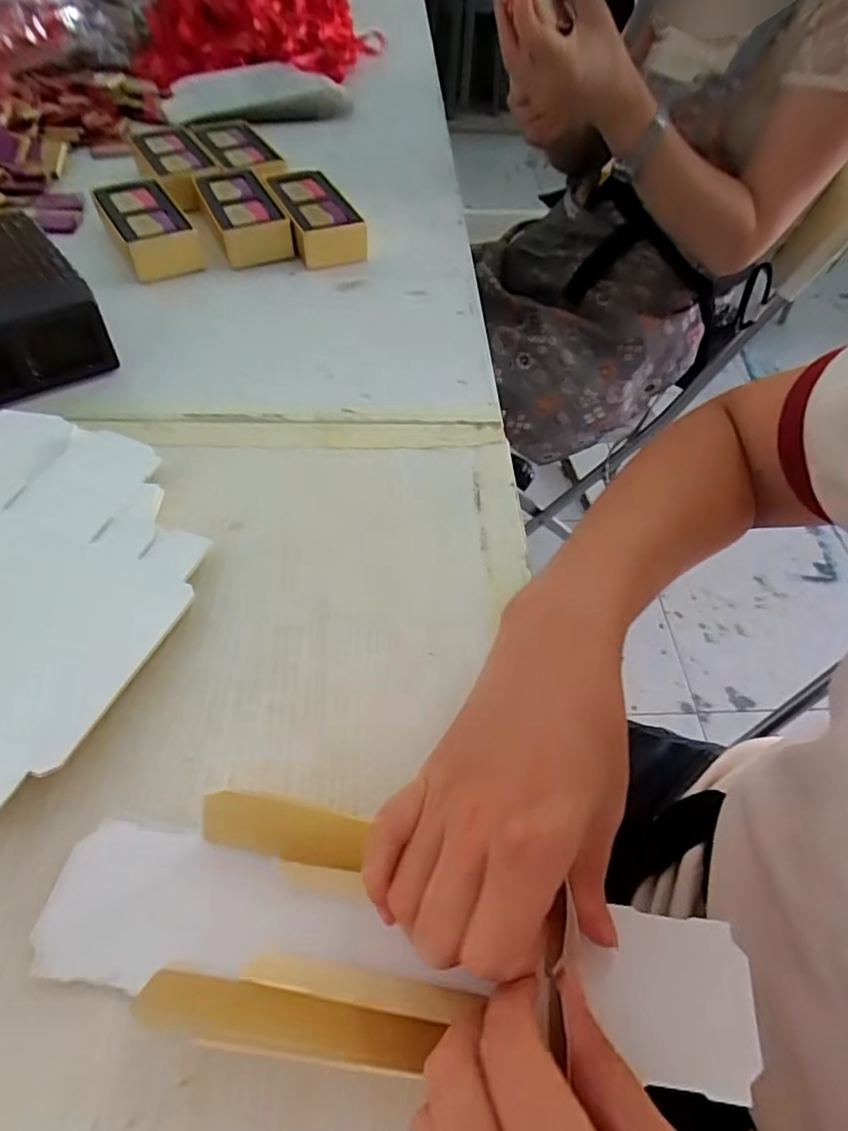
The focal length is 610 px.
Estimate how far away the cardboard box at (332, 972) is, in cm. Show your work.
Opposite edges: (55, 889), (760, 1045)
True size ≈ 25.3 cm
Apparent size = sqrt((760 - 55)^2 + (1045 - 889)^2) = 722 px
Depth = focal length * true size / apparent size = 610 * 25.3 / 722 = 21.4 cm
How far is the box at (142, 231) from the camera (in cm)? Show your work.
Opposite edges: (124, 182), (179, 276)
True size ≈ 9.1 cm
Apparent size = sqrt((179 - 124)^2 + (276 - 182)^2) = 109 px
Depth = focal length * true size / apparent size = 610 * 9.1 / 109 = 50.9 cm
